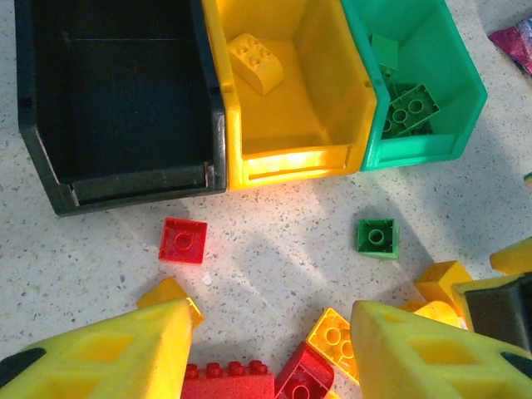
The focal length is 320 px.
1. To pass between the yellow brick at (332, 337) and the loose red brick at (182, 241) without going around either, which side of the loose red brick at (182, 241) should the fingers skim past, right or left?
Right
2. If the loose red brick at (182, 241) is the target, which direction of camera turn would worsen the aim, left or right?
Right
